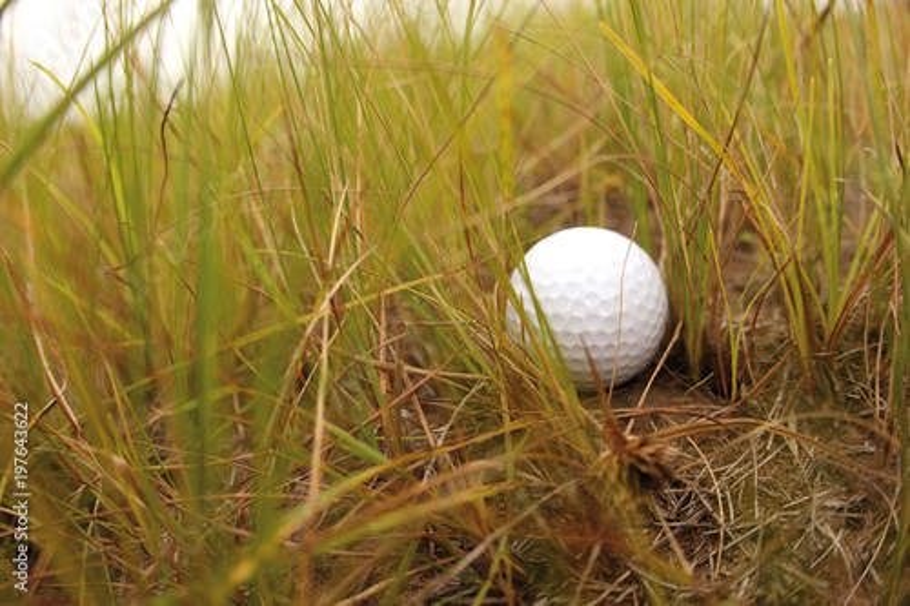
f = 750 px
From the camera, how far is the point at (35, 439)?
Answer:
About 16.8 cm.
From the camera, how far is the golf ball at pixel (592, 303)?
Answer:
About 19.5 cm.
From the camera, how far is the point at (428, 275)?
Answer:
About 18.5 cm.
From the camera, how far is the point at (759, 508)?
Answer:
About 16.3 cm.
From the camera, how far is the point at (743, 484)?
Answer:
About 16.7 cm.
